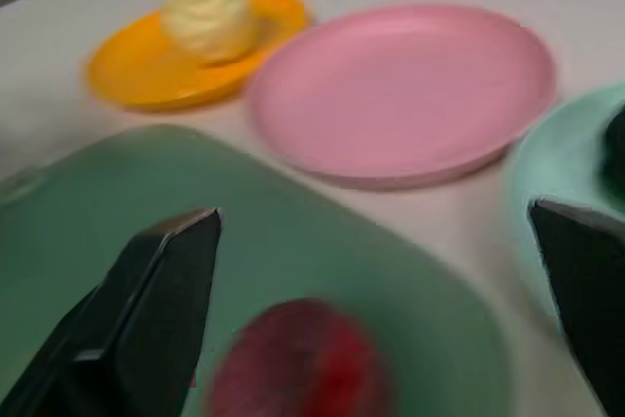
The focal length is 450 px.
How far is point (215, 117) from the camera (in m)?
0.324
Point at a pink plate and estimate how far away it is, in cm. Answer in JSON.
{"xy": [403, 94], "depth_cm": 29.9}
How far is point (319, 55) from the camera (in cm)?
34.5
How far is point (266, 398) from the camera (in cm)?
12.0
